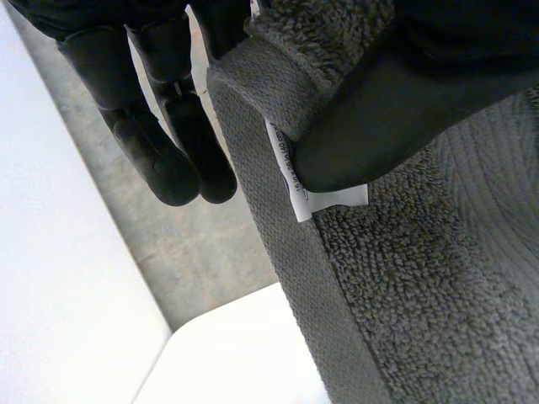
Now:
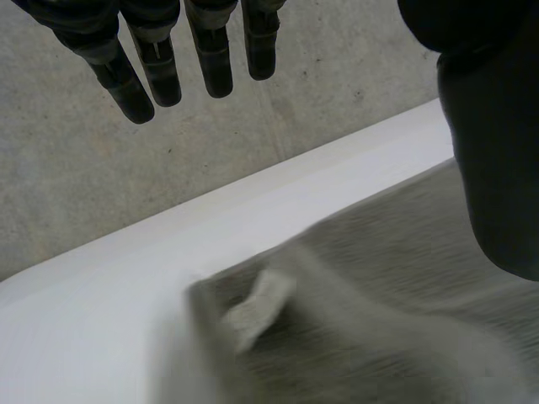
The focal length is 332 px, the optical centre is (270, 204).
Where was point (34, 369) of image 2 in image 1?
out of view
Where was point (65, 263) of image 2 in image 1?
[233, 317]
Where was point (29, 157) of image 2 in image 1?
[203, 213]
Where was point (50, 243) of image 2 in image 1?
[218, 293]
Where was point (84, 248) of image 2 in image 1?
[248, 300]
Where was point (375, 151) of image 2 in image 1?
out of view
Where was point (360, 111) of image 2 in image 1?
out of view
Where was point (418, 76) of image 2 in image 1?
out of view
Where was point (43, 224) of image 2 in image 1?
[213, 274]
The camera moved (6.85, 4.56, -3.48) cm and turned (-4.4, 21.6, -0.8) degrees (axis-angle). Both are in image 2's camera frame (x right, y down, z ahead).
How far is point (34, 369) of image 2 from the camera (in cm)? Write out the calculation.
Match in image 1: out of view, so can't triangulate
Depth ≈ 28.5 cm
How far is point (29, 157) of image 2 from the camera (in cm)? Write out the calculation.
Match in image 1: (203, 213)
Lens distortion: small
With the camera's turn undone = (203, 213) rotated by (4.4, -21.6, 0.8) degrees = (54, 184)
Disparity in y = 184 - 157 = 27 px
Pixels from centre = 184 - 204 = -20 px
Depth = (focal length · move down - pixels from centre · move ahead) / disparity = (332 · 4.56 - (-20) · (-3.48)) / 27 = (1513.92 - 69.6) / 27 = 1444.32 / 27 = 53.5 cm
